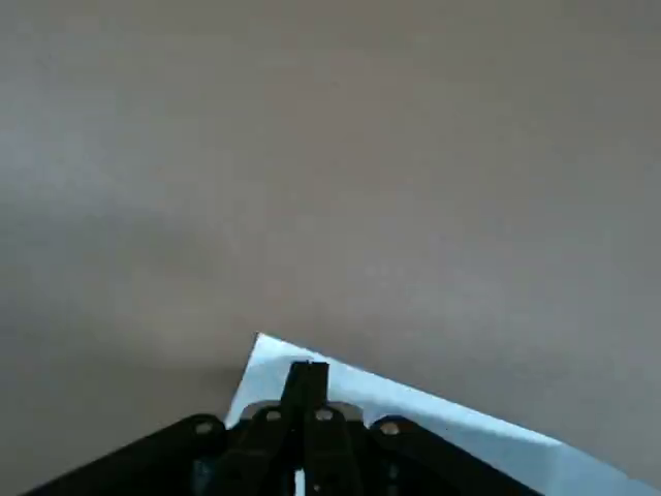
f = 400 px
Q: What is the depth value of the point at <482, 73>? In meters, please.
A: 0.185 meters
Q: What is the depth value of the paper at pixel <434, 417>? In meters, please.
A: 0.169 meters
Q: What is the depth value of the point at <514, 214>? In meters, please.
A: 0.184 meters
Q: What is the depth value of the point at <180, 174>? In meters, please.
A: 0.157 meters
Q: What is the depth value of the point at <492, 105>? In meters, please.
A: 0.185 meters
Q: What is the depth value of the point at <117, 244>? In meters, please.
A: 0.151 meters
